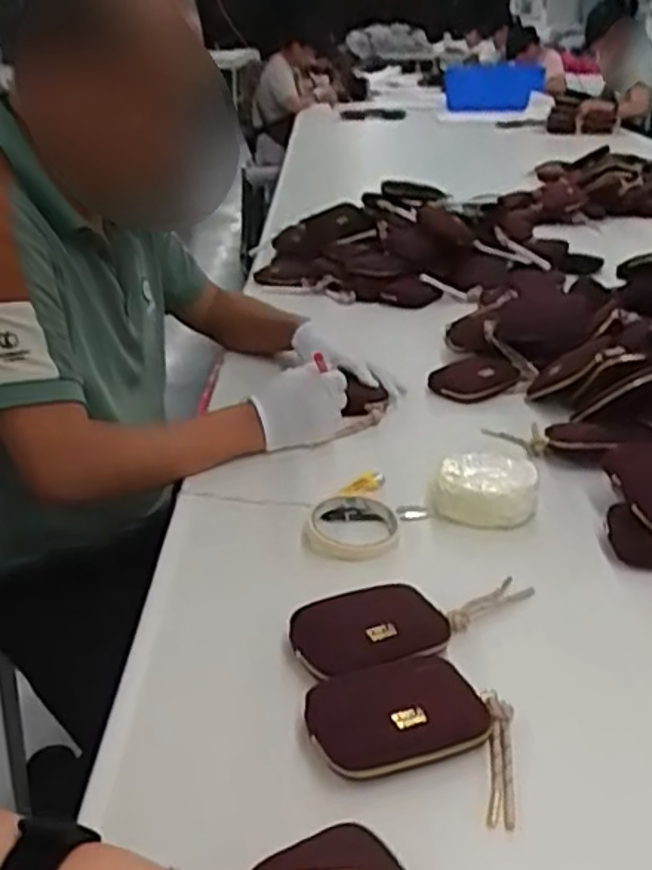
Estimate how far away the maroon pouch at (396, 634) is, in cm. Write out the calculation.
Edges: (290, 645), (533, 590)
True size ≈ 20.1 cm
Size in the image = √((533 − 290)² + (645 − 590)²) = 249 px
Focal length ≈ 830 px
Distance = focal length × true size ÷ size in the image = 830 × 20.1 ÷ 249 = 67.0 cm
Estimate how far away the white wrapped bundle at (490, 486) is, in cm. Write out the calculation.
Edges: (428, 491), (538, 491)
True size ≈ 11.1 cm
Size in the image = 538 − 428 = 110 px
Distance = focal length × true size ÷ size in the image = 830 × 11.1 ÷ 110 = 83.8 cm
